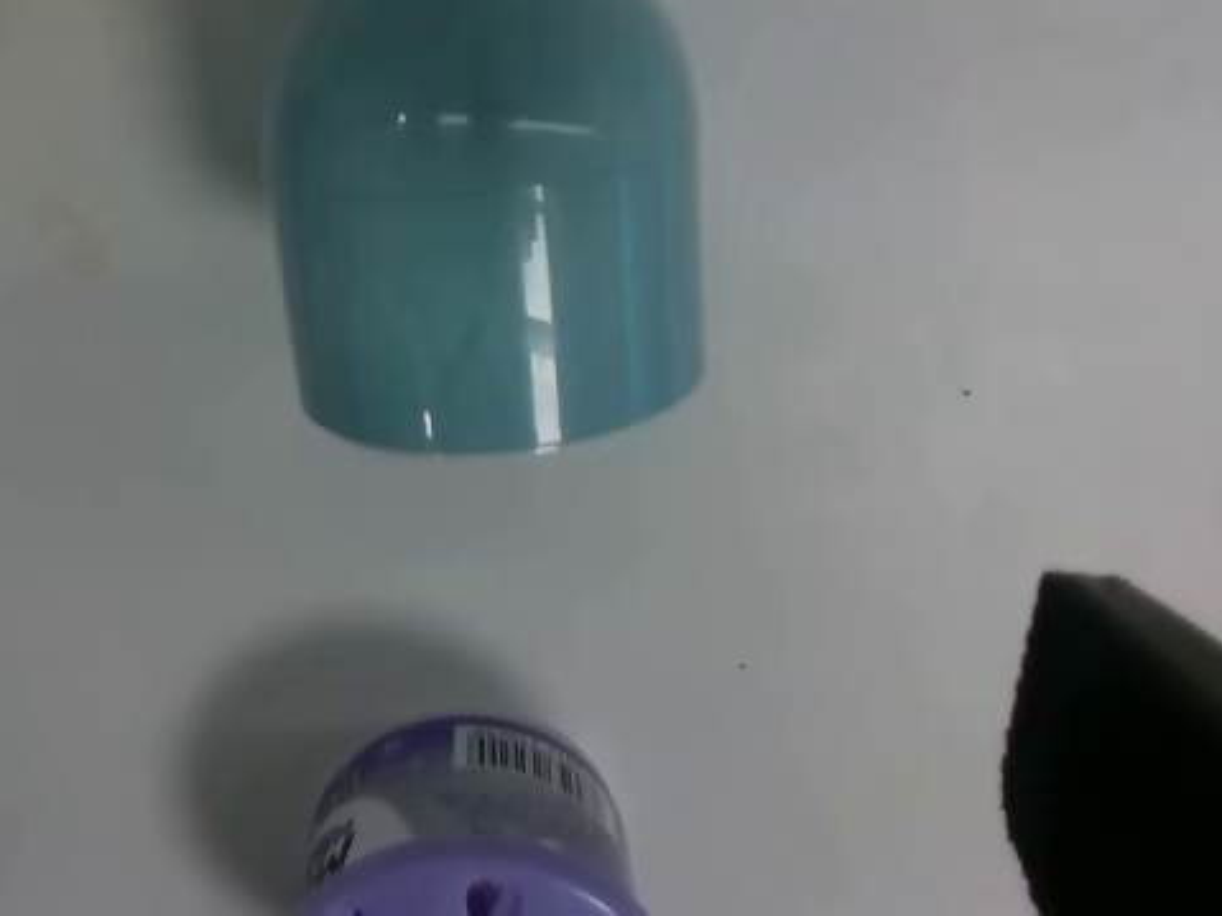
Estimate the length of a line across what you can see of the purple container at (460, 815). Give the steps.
Physical span: about 5.8 cm
Edge pixels: (315, 815), (618, 815)
Span in pixels = 618 - 315 = 303 px
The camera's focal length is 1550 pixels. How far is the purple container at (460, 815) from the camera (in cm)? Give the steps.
Distance from the camera = focal length * physical span / span in pixels = 1550 * 5.8 / 303 = 29.7 cm
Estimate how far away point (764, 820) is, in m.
0.319
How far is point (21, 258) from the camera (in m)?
0.285
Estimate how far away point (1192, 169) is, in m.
0.281
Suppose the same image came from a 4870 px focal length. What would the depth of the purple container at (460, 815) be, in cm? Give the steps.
Distance from the camera = focal length * physical span / span in pixels = 4870 * 5.8 / 303 = 93.2 cm
